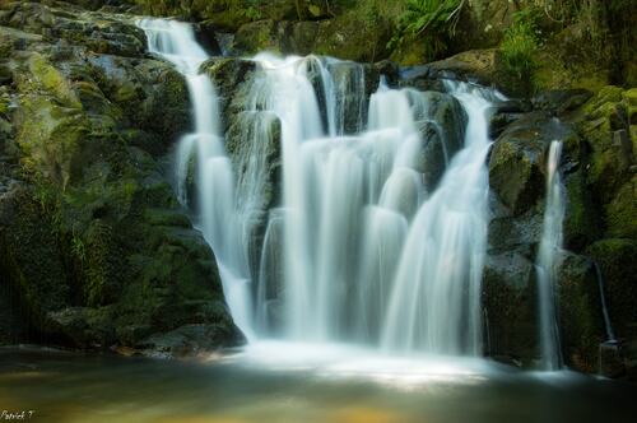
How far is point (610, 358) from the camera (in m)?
6.551
